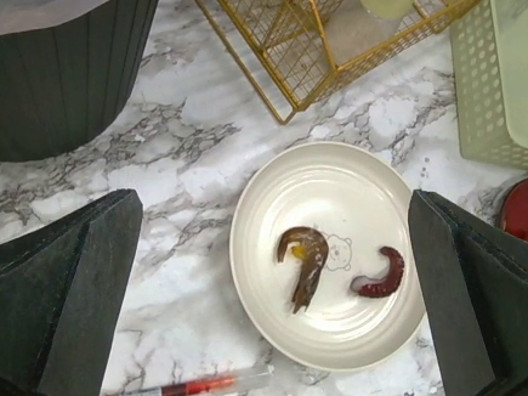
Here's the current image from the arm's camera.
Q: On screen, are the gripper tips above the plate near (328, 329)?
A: yes
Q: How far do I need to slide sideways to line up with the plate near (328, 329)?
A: 4 centimetres right
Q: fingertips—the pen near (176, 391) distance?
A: 28 centimetres
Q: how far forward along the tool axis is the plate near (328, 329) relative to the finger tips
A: 6 centimetres
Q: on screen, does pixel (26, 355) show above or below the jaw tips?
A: below
